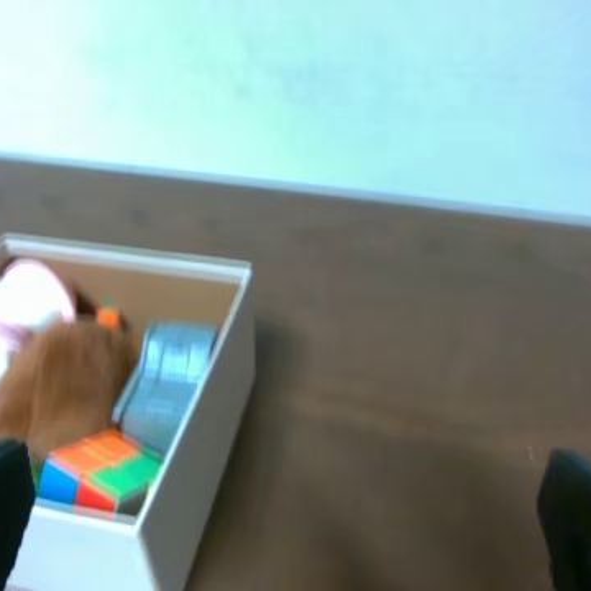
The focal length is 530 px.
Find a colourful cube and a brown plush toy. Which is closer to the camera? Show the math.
Colourful cube: at (97, 473), depth ≈ 26.1 cm
Brown plush toy: at (58, 391), depth ≈ 29.1 cm
Depths: 26.1 < 29.1
Closer to the camera: colourful cube
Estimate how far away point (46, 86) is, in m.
0.65
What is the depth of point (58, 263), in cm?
36.8
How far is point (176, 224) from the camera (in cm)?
59.4
